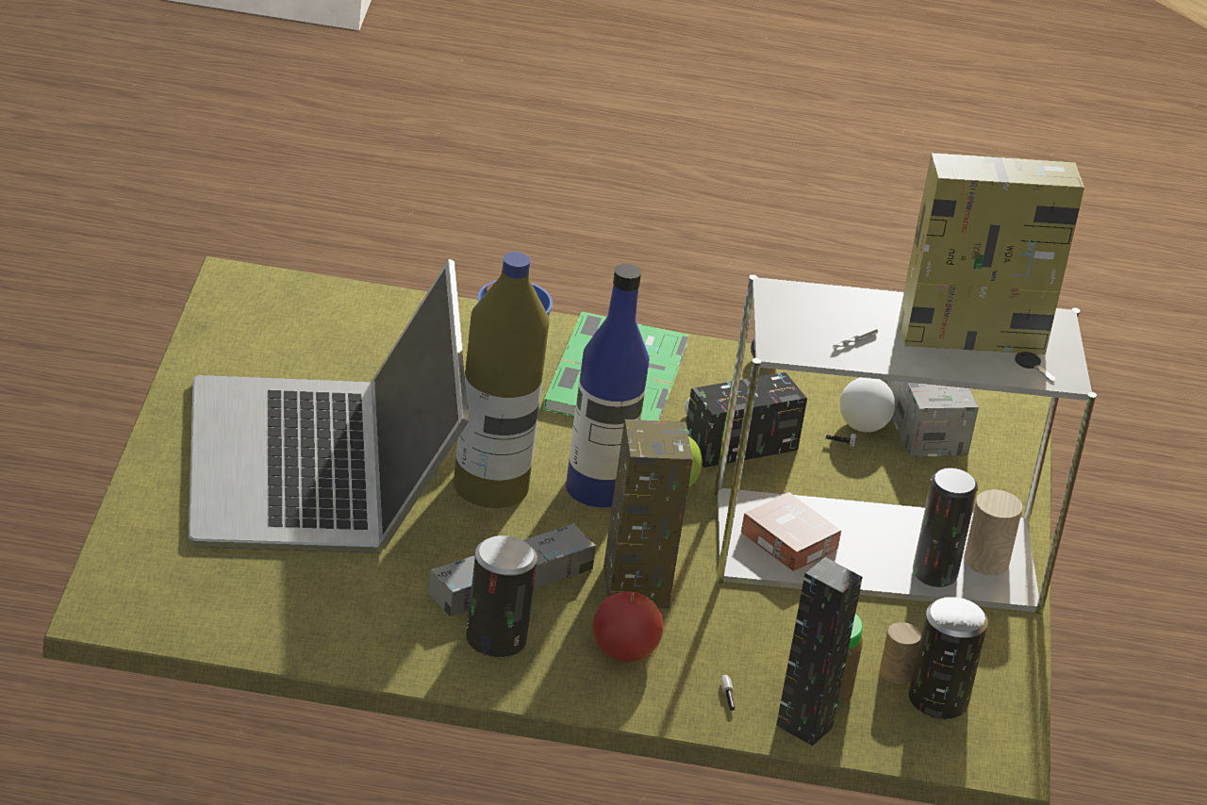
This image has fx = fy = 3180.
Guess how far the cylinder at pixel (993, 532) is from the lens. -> 359 centimeters.
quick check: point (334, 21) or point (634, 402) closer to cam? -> Point (634, 402).
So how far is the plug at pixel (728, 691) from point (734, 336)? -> 185 centimeters.
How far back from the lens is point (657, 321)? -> 521 centimeters.
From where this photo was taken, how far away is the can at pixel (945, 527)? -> 355 centimeters.
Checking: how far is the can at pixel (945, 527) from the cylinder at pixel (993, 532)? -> 8 centimeters.
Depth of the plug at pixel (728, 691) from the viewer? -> 341 centimeters.
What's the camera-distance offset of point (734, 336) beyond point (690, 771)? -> 89 centimeters.
